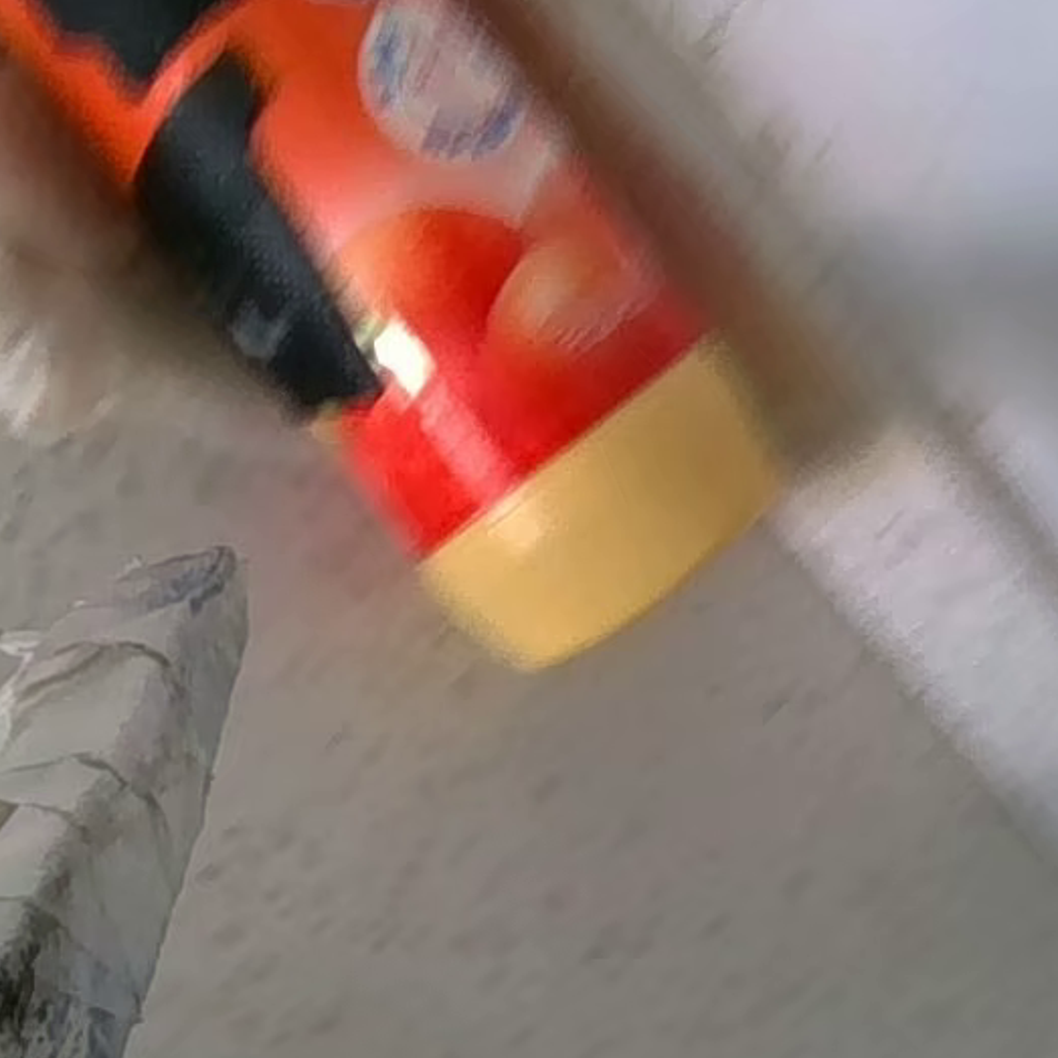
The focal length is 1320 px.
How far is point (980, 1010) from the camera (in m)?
0.220
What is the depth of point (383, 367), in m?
0.177
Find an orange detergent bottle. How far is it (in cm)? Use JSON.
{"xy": [282, 77], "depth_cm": 16.8}
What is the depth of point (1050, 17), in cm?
16.2
